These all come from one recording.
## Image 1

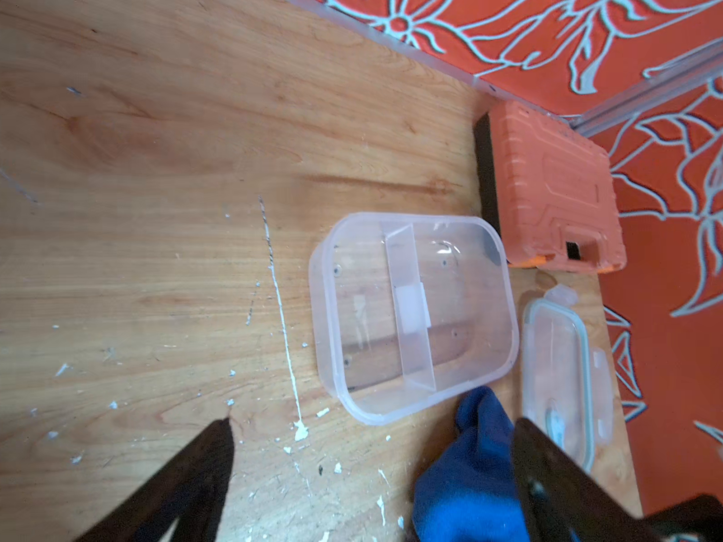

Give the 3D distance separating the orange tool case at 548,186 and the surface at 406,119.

Around 7.7 inches

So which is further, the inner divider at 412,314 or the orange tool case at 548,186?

The orange tool case

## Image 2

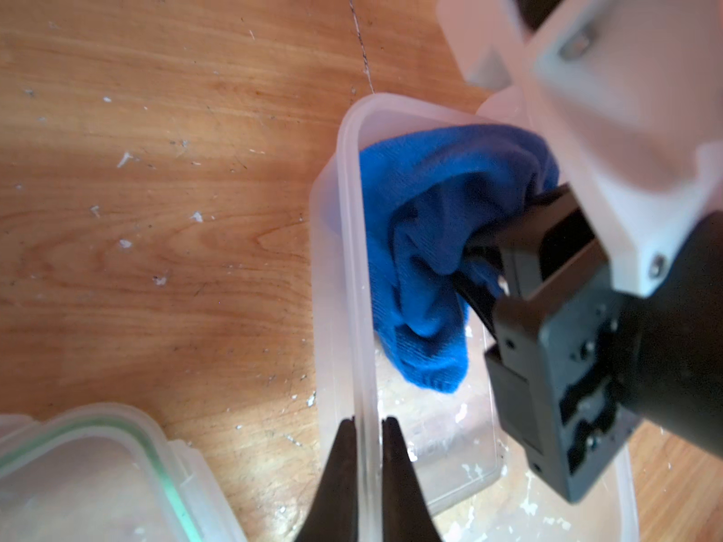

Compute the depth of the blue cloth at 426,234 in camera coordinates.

Around 5.0 inches

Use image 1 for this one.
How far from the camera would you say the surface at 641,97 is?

Around 20.3 inches

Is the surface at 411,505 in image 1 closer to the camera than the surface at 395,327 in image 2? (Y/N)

N

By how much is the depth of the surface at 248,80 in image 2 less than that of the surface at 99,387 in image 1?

1.5 inches

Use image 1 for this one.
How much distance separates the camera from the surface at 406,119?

Around 13.5 inches

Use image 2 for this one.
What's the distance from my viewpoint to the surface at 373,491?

Around 3.4 inches

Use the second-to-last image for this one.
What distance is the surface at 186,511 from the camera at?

Around 3.1 inches

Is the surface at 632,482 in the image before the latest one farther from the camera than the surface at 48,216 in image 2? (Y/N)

Y

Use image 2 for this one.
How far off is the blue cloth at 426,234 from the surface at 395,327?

Around 1.8 inches

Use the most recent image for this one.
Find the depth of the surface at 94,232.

Around 4.5 inches

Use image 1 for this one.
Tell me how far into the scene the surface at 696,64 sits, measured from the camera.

Around 18.0 inches

